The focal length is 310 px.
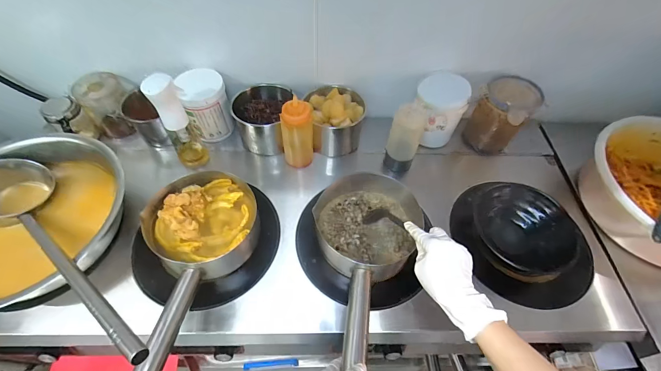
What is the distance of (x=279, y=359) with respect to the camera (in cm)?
74.0

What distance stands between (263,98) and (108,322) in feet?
1.755

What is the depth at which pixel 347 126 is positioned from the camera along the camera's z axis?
724 mm

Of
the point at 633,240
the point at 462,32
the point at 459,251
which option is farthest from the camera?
the point at 462,32

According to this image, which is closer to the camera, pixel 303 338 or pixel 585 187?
pixel 585 187

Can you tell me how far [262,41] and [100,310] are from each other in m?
0.930

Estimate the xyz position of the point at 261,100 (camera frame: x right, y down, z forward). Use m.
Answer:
(-0.164, -0.201, 0.748)

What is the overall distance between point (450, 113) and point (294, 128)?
0.359 meters

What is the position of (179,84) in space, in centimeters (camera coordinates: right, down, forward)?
(-31.0, -20.7, 64.6)

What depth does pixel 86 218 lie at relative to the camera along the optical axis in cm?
68.6

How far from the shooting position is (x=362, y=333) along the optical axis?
0.468 metres

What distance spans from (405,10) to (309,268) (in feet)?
2.429

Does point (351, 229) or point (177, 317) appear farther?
point (351, 229)

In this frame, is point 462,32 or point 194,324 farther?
point 194,324

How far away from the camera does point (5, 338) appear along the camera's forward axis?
71.4cm

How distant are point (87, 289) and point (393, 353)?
20.92 inches

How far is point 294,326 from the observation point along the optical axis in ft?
3.849

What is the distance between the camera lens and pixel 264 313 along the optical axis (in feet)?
3.845

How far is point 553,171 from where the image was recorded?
76.2 centimetres

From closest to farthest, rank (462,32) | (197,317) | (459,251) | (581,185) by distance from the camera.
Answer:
1. (459,251)
2. (581,185)
3. (462,32)
4. (197,317)

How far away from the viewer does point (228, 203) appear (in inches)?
25.13

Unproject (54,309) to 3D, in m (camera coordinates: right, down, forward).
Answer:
(-0.684, 0.306, 0.779)

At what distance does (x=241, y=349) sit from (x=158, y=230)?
0.287 m
